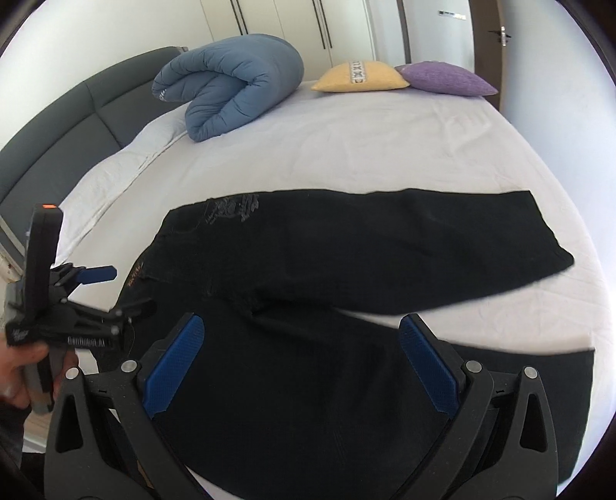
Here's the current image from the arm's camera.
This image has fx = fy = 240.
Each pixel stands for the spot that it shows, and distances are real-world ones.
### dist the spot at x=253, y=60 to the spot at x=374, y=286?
1061 mm.

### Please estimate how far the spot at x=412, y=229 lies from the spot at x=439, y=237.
48 mm.

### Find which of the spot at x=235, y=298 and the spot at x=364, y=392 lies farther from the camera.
The spot at x=235, y=298.

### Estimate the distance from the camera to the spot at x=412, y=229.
370 mm.

